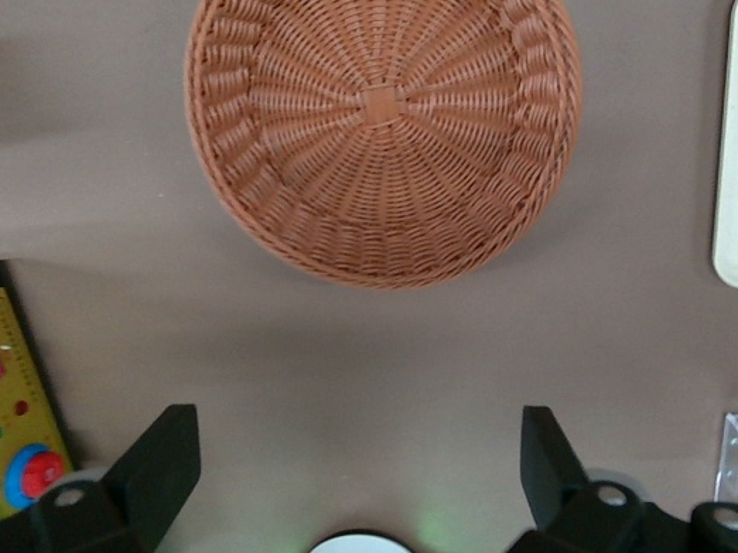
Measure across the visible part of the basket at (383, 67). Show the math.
True size ≈ 28.7 cm
Edges: (187, 89), (580, 89)
Size in pixels = 580 − 187 = 393 px
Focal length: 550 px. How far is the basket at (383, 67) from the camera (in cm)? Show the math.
Depth = focal length × true size ÷ size in pixels = 550 × 28.7 ÷ 393 = 40.2 cm
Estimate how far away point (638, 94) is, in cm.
44.4
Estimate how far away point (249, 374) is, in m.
0.559
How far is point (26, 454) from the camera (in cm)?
52.9
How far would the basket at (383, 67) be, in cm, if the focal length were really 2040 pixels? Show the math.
Depth = focal length × true size ÷ size in pixels = 2040 × 28.7 ÷ 393 = 149.0 cm
